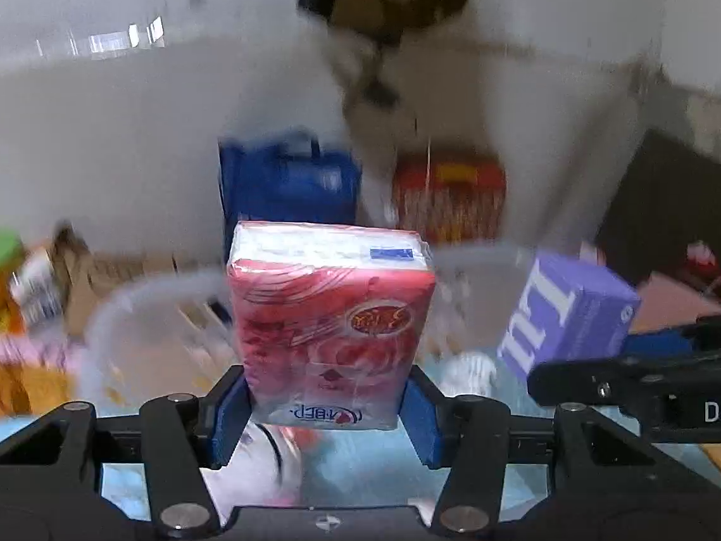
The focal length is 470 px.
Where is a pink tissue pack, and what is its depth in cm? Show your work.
Location: (328, 304)
Edge pixels: (235, 321), (421, 332)
Size in pixels = sqrt((421 - 235)^2 + (332 - 321)^2) = 186 px
Actual size: about 4.9 cm
Distance = focal length * actual size / size in pixels = 470 * 4.9 / 186 = 12.4 cm
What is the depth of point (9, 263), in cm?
79.3
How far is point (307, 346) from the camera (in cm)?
12.6
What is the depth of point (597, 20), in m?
0.888
